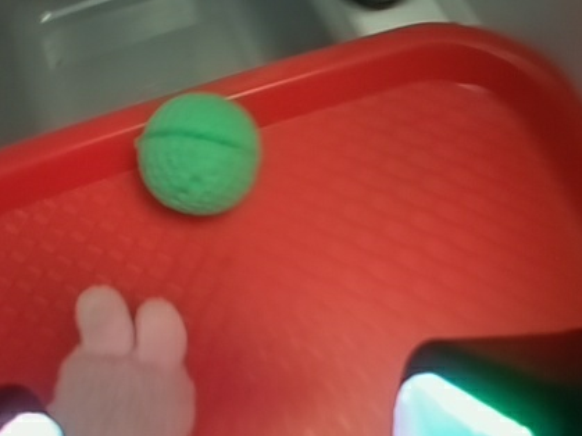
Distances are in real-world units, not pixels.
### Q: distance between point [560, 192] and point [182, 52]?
Around 7.4 inches.

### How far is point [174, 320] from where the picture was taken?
Around 4.9 inches.

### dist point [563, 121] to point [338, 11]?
Around 4.1 inches.

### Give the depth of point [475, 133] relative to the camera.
Around 7.6 inches.

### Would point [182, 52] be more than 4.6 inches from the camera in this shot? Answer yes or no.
Yes.

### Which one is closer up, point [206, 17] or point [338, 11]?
Point [338, 11].

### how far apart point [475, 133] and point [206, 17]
Around 5.9 inches.

